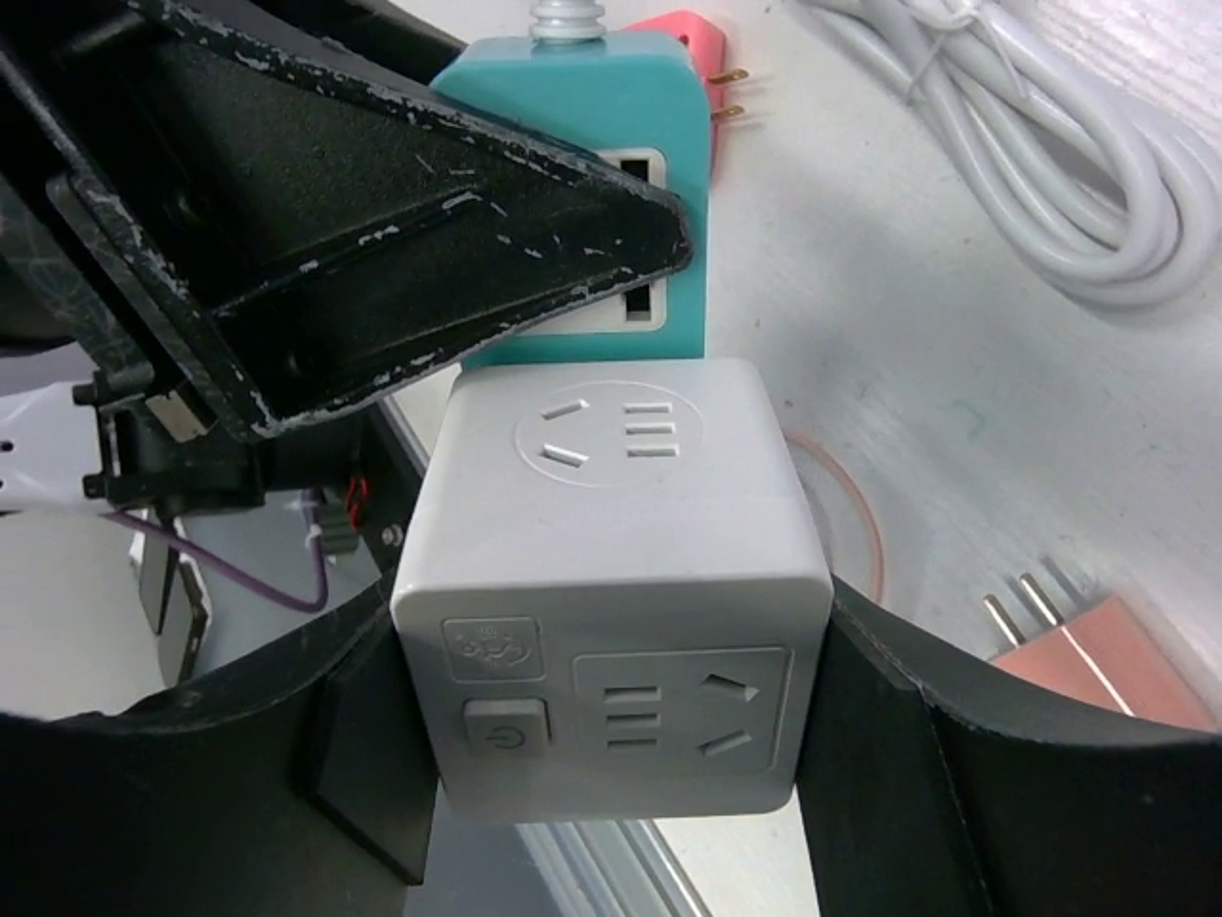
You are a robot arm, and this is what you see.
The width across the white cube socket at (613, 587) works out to 5.7 cm.
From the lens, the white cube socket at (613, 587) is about 9.7 cm away.
